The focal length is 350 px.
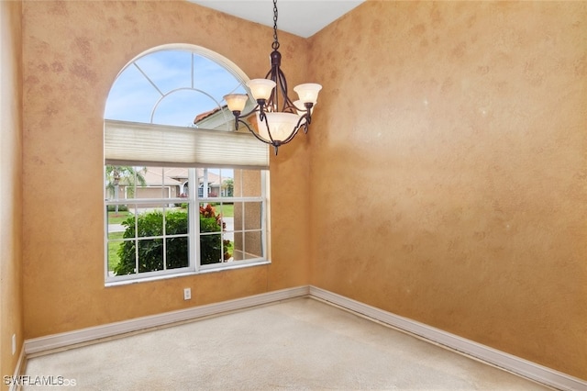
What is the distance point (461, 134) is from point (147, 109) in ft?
9.53

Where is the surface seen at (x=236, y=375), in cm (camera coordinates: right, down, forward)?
(-41, 129, 252)

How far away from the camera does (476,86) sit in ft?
8.95

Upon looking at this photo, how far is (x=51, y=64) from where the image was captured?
2939mm

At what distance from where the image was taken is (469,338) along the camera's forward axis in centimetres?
281

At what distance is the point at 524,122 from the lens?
2461 millimetres

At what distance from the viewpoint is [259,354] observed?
2.82m

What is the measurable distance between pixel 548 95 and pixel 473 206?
35.6 inches

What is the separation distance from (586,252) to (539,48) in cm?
138

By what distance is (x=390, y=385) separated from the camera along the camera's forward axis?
238cm

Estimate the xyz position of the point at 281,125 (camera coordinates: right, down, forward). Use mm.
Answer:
(-77, -434, 2168)

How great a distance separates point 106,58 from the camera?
3172 mm

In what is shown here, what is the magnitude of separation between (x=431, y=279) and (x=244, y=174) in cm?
237

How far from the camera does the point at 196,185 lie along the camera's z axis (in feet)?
12.5

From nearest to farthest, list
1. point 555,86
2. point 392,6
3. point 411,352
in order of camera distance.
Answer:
point 555,86 < point 411,352 < point 392,6

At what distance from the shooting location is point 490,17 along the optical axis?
8.64 ft

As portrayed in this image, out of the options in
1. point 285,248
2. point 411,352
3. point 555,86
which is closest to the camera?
point 555,86

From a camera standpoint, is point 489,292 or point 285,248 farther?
point 285,248

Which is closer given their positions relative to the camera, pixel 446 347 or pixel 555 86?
pixel 555 86

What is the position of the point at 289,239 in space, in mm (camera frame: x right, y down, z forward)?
(-51, 538, 4332)

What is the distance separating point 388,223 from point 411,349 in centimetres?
114

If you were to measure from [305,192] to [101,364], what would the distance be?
276 cm

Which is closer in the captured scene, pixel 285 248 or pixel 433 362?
pixel 433 362
